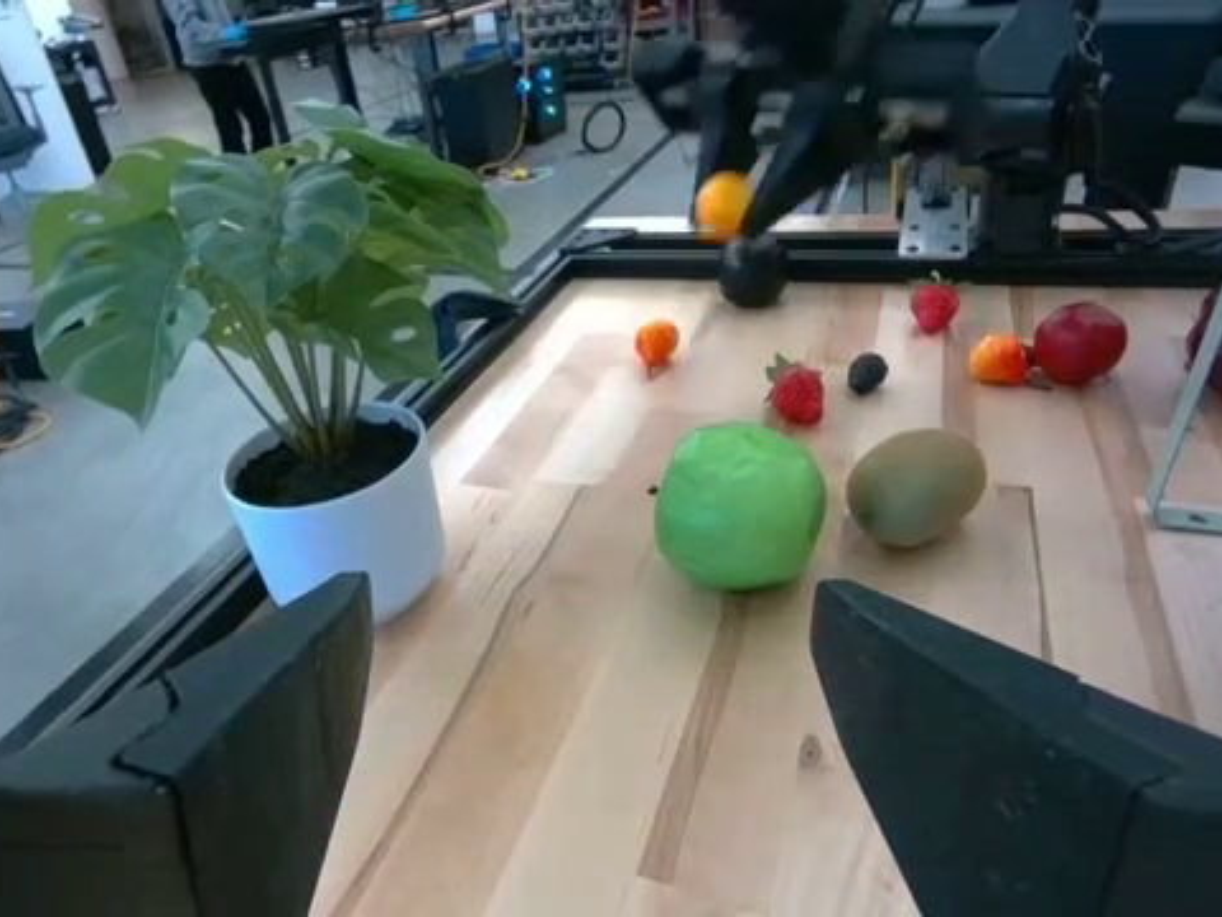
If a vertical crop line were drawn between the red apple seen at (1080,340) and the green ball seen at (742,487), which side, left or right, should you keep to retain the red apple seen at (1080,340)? right
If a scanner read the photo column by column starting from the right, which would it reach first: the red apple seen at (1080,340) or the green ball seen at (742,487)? the red apple
